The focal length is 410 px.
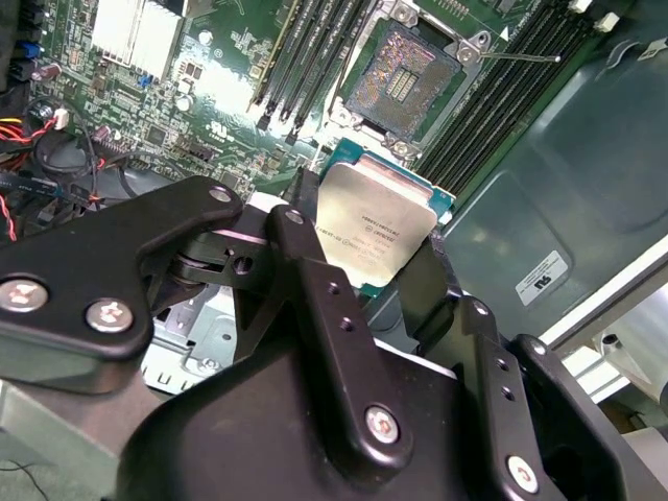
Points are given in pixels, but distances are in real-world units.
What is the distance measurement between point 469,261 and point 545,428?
0.189 metres

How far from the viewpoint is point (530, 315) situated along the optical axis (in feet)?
0.683

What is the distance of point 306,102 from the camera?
0.890 feet

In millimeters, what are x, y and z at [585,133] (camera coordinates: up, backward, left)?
(66, -233, -144)

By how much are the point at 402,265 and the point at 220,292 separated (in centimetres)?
15.1

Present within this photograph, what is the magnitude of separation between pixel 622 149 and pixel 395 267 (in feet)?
0.462

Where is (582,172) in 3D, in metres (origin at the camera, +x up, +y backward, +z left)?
(0.040, -0.220, -0.134)

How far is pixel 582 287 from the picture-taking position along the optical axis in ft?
0.593

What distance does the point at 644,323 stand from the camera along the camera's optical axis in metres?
0.333

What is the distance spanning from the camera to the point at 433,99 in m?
0.268

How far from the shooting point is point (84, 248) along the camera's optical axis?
0.069 meters

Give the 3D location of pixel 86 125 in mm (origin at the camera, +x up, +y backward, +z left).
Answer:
(86, -288, 174)

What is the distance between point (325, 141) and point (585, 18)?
6.68 inches

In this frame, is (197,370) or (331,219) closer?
(331,219)

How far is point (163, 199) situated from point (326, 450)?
63mm

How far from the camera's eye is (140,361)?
6.3cm

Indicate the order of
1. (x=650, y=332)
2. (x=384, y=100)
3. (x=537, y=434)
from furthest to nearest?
1. (x=650, y=332)
2. (x=384, y=100)
3. (x=537, y=434)

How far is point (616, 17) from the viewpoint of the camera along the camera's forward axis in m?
0.226

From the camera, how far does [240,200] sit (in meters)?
0.107

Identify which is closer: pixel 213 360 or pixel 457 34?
pixel 457 34

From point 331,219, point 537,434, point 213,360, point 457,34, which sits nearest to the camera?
point 537,434

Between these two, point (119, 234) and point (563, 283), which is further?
point (563, 283)

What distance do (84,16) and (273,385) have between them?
282 mm
